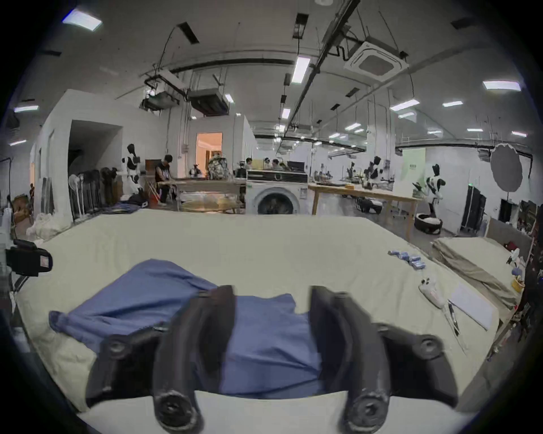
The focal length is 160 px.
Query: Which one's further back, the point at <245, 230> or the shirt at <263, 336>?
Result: The point at <245, 230> is further.
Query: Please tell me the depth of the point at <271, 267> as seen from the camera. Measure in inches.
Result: 19 inches from the camera.
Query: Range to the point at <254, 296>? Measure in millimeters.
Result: Looks like 347 millimeters.
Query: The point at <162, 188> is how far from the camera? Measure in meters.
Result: It's about 3.30 meters away.
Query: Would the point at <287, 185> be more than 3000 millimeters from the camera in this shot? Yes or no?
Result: No
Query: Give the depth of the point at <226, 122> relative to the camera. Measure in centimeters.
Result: Approximately 555 centimeters.
